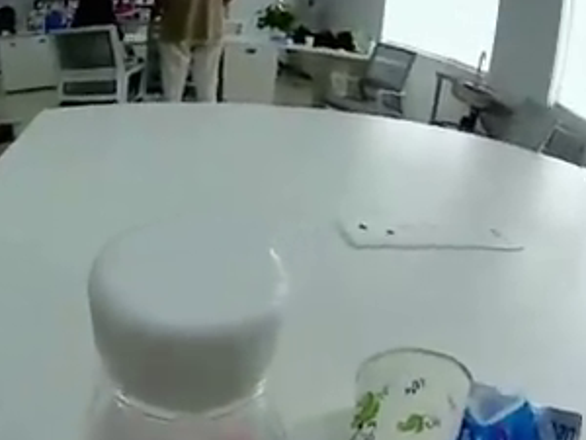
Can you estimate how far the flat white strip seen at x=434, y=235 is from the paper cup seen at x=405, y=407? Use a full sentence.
The distance from the paper cup seen at x=405, y=407 to the flat white strip seen at x=434, y=235 is 33.6cm.

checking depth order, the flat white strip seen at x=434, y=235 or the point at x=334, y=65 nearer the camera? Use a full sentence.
In the depth comparison of the flat white strip seen at x=434, y=235 and the point at x=334, y=65, the closer one is the flat white strip seen at x=434, y=235.

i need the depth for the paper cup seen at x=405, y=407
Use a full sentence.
By my estimate, the paper cup seen at x=405, y=407 is 18.1cm from the camera.

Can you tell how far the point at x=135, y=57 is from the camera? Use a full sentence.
The z-distance from the camera to the point at x=135, y=57 is 247.4cm.

